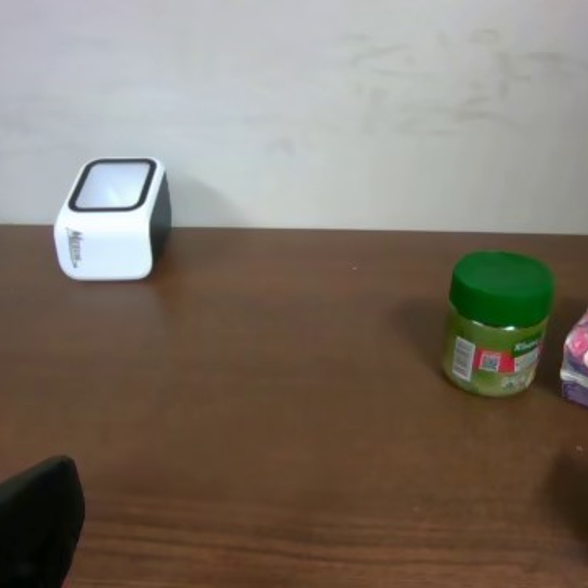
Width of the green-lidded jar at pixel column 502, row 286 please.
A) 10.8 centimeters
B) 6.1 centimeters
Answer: B) 6.1 centimeters
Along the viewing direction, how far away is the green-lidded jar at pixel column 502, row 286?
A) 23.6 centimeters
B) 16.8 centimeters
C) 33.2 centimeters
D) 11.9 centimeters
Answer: C) 33.2 centimeters
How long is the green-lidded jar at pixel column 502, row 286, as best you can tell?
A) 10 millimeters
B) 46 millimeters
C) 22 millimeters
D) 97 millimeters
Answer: D) 97 millimeters
